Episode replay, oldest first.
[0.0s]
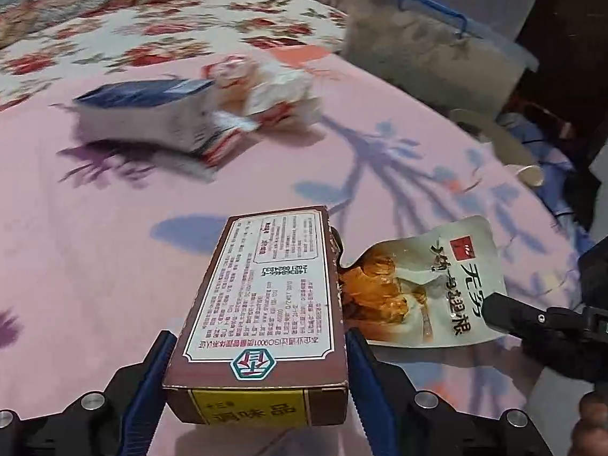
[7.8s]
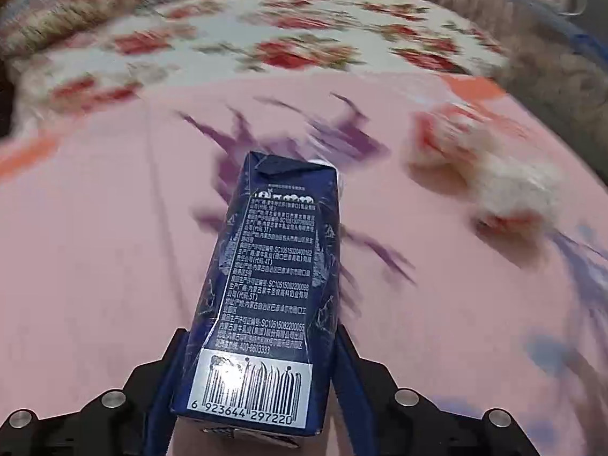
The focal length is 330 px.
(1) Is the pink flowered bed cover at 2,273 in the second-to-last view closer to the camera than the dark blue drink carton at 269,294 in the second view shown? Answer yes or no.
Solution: no
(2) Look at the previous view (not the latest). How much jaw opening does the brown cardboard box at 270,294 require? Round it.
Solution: 2 inches
